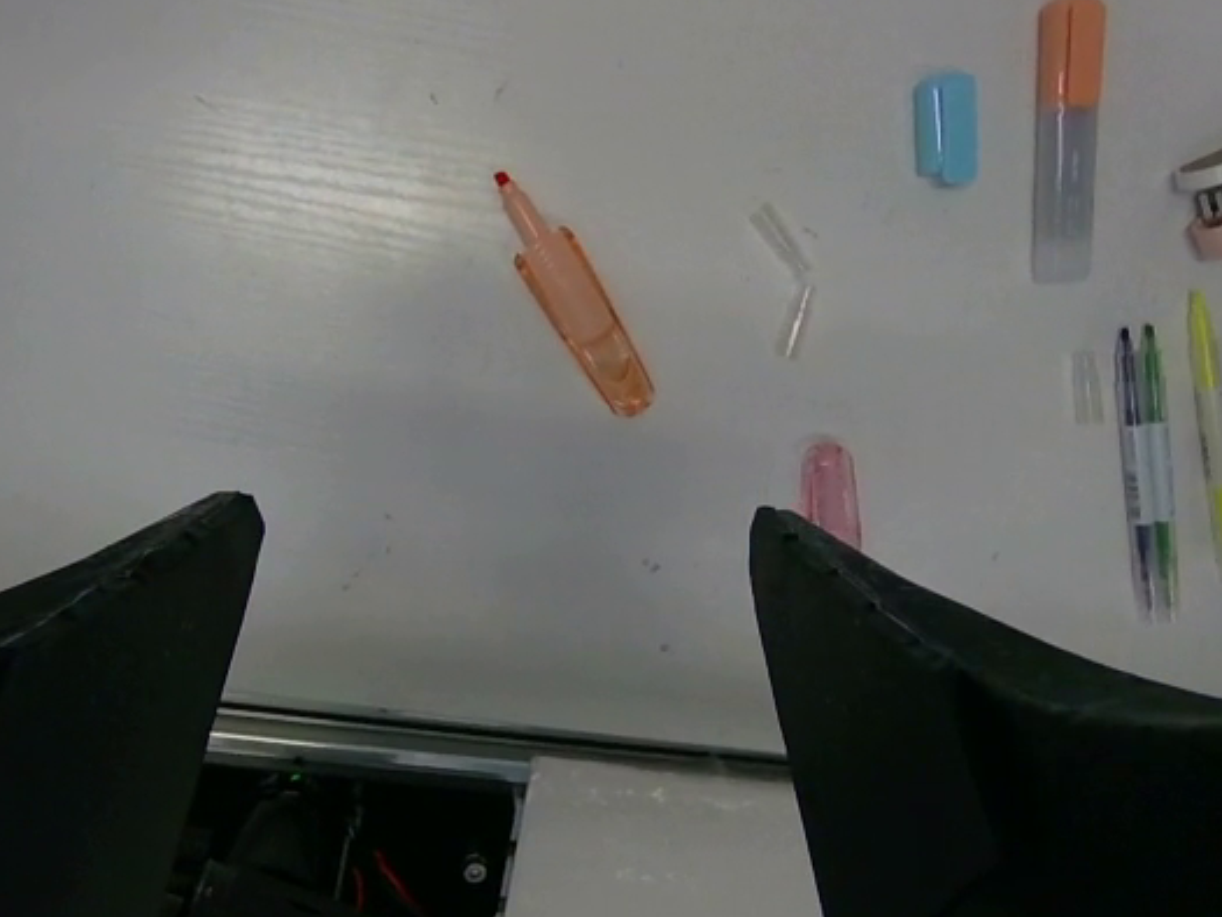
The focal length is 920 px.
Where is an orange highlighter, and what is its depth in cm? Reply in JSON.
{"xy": [552, 264], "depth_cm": 37.2}
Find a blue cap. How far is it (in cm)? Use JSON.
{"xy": [946, 108], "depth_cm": 37.4}
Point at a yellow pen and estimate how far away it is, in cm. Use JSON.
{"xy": [1199, 327], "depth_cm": 41.6}
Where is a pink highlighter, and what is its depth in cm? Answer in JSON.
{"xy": [827, 478], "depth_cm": 40.4}
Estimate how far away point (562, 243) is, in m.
0.372
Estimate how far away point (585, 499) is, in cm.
40.2
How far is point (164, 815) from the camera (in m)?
0.116
